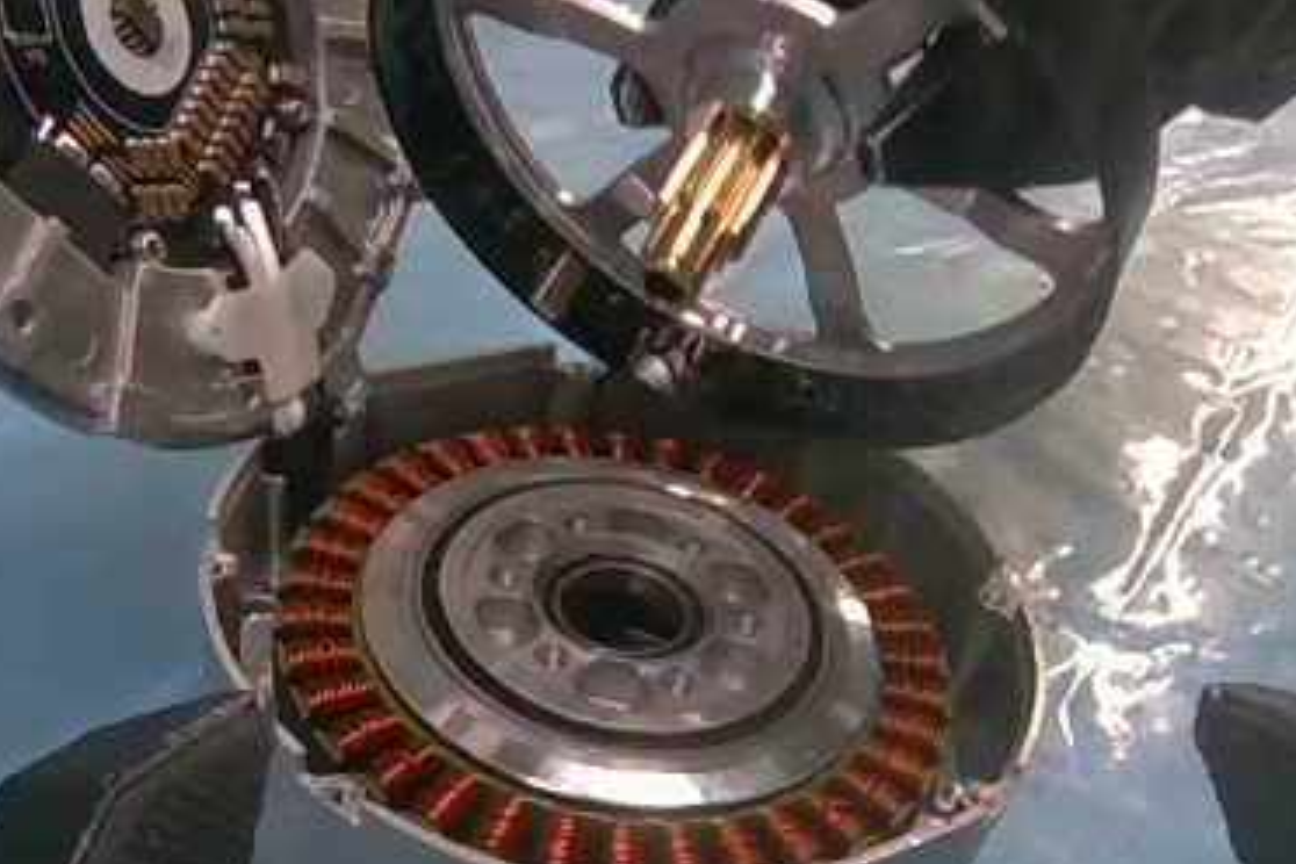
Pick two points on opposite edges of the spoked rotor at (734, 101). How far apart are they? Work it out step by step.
Actual span: about 8.6 cm
Endpoints: (383, 84), (1156, 123)
Span in the image = sqrt((1156 - 383)^2 + (123 - 84)^2) = 774 px
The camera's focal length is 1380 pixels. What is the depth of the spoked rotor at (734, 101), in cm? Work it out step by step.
Depth = focal length * actual span / span in the image = 1380 * 8.6 / 774 = 15.3 cm
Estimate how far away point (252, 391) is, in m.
0.156
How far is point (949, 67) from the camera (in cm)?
14.6
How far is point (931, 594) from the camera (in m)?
0.169
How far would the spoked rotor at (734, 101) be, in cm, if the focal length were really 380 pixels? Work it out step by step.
Depth = focal length * actual span / span in the image = 380 * 8.6 / 774 = 4.2 cm
